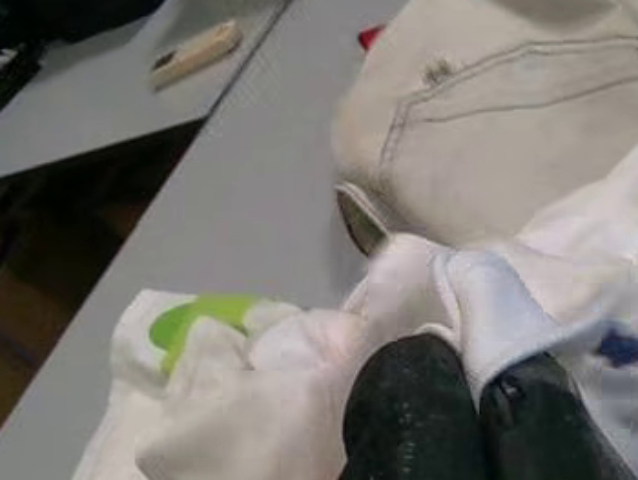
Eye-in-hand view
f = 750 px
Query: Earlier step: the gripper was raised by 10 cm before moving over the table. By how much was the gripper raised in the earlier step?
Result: 10 cm
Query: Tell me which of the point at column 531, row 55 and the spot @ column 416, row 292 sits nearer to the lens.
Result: The spot @ column 416, row 292
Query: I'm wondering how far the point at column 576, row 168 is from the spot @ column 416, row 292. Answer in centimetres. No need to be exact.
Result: 24 centimeters
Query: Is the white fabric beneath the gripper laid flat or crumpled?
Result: The white fabric is crumpled.
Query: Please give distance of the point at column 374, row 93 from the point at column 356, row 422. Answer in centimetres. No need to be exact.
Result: 35 centimeters
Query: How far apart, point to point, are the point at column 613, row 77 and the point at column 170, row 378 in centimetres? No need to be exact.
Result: 31 centimeters
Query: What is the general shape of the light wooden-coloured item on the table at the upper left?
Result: An elongated block
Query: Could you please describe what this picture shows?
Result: Two dark gripper fingers are positioned over a pile of white and beige fabric items on a grey table.
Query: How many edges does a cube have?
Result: A cube has twelve edges.
